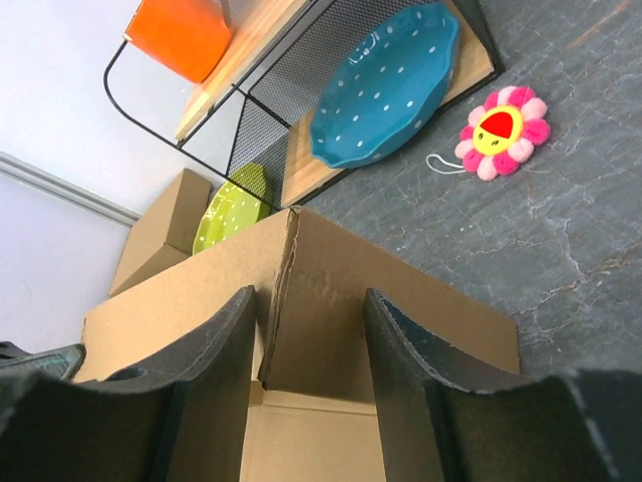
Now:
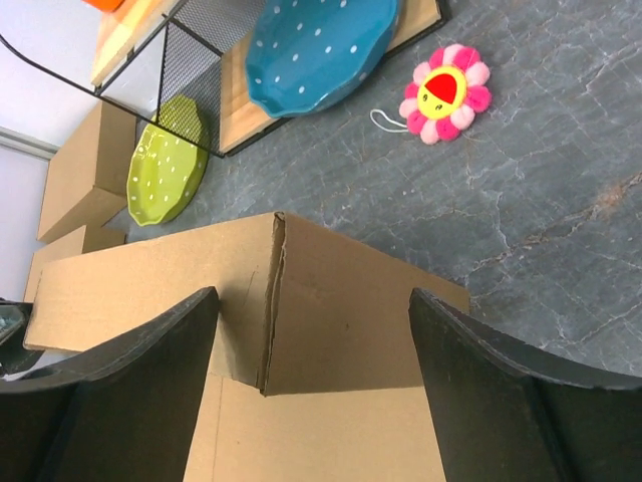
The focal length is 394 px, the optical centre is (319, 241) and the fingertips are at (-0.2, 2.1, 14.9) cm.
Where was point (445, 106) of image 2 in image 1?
[502, 141]
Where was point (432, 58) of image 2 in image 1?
[487, 101]
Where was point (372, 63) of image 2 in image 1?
[428, 113]
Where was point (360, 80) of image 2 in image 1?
[416, 128]
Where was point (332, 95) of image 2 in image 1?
[389, 142]
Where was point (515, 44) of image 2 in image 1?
[571, 83]
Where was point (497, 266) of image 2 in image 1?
[570, 295]
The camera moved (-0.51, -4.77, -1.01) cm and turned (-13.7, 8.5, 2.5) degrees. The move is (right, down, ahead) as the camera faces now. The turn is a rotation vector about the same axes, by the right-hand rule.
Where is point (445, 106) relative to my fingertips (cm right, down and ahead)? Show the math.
Same point in image 1: (502, 141)
Lens distortion: small
With the camera's turn undone = (502, 141) rotated by (13.7, -8.5, -2.5) degrees = (442, 34)
Parallax in y = 34 − 106 = -72 px
Pixels from centre = 34 − 241 = -207 px
Depth = (focal length × move down − pixels from centre × move ahead) ÷ parallax = (394 × (-4.77) − (-207) × (-1.01)) ÷ (-72) = (-1879.38 − 209.07) ÷ (-72) = -2088.45 ÷ (-72) = 29.0 cm
Right of the camera = (x − centre x) × depth ÷ focal length = (445 − 319) × 29.0 ÷ 394 = 9.3 cm
Down from the camera = (y − centre y) × depth ÷ focal length = (106 − 241) × 29.0 ÷ 394 = -9.9 cm
From the fingertips = (right, down, depth) − fingertips = (9.3, -9.9, 29.0) − (-0.2, 2.1, 14.9) = (9.5, -12.0, 14.1) cm
If I closed now, would that point be between the fingertips? no
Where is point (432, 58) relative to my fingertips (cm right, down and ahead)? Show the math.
Same point in image 1: (487, 101)
Lens distortion: small
With the camera's turn undone = (487, 101) rotated by (13.7, -8.5, -2.5) degrees = (429, -13)
Parallax in y = -13 − 58 = -71 px
Pixels from centre = -13 − 241 = -254 px
Depth = (focal length × move down − pixels from centre × move ahead) ÷ parallax = (394 × (-4.77) − (-254) × (-1.01)) ÷ (-71) = (-1879.38 − 256.54) ÷ (-71) = -2135.92 ÷ (-71) = 30.1 cm
Right of the camera ≈ 8.8 cm
Down from the camera ≈ -14.1 cm
From the fingertips = (right, down, depth) − fingertips = (8.8, -14.1, 30.1) − (-0.2, 2.1, 14.9) = (9.0, -16.2, 15.2) cm
If I closed now, would that point be between the fingertips? no
